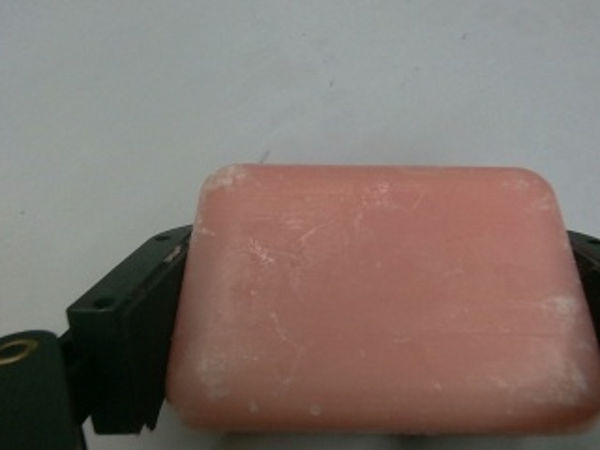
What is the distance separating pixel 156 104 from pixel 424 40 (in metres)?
0.096

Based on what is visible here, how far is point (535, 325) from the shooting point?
0.066 m

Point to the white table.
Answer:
(327, 85)

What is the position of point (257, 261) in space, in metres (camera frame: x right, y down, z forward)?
(-0.008, 0.007, 0.075)

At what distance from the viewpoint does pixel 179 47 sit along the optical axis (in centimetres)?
14.8

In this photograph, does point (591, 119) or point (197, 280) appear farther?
point (591, 119)

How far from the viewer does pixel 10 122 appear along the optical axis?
0.443 ft

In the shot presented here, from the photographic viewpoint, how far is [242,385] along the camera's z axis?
66 mm

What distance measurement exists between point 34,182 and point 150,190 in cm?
3.5

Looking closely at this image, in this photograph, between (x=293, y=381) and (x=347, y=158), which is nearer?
(x=293, y=381)

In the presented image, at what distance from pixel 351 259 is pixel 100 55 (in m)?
0.127

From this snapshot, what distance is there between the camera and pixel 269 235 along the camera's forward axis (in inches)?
3.02

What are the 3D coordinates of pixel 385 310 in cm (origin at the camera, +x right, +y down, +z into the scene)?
(1.5, 1.5, 6.9)

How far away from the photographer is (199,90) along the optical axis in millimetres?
137

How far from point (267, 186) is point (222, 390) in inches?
1.49

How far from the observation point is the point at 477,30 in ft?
0.476

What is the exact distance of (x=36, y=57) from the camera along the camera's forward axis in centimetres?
14.9
